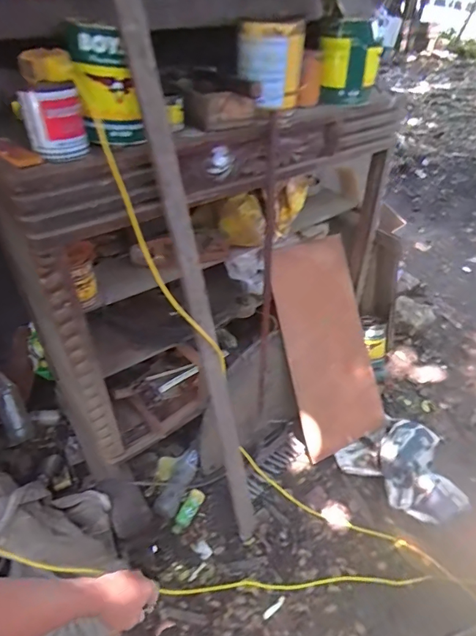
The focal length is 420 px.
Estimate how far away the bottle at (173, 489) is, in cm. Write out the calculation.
Edges: (195, 449), (160, 517)
Physical size ≈ 26.4 cm
Size in the image = sqrt((195 - 160)^2 + (517 - 449)^2) = 76 px
Depth = focal length * physical size / size in the image = 420 * 26.4 / 76 = 145.9 cm
